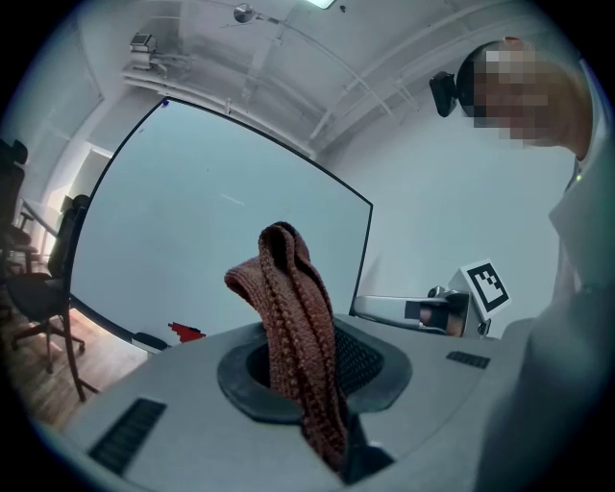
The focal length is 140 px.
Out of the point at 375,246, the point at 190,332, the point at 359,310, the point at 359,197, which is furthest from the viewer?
the point at 375,246

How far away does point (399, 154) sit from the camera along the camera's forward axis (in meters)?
1.10

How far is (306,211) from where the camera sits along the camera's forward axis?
586mm

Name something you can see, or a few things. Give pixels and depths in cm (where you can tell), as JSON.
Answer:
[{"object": "board", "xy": [203, 241], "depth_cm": 40.0}, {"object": "cloth", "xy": [293, 318]}]

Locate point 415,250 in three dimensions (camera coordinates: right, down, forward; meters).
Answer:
(0.675, 0.030, 0.793)

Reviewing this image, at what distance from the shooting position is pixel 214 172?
0.42m

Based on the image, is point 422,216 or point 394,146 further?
point 394,146

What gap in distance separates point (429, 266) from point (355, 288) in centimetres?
47.5

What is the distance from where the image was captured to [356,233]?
721mm

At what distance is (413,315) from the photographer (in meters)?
0.12

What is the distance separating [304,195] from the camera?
585 millimetres

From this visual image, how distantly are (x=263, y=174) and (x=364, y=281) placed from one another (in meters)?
0.94

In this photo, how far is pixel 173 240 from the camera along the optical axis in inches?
13.93

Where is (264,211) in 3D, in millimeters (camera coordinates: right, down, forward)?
(-157, -122, 503)

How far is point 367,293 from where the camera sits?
95.7 centimetres

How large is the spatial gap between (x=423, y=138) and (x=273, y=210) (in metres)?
1.48

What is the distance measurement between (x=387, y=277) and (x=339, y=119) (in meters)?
2.12

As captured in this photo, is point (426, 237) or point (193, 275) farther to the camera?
point (426, 237)
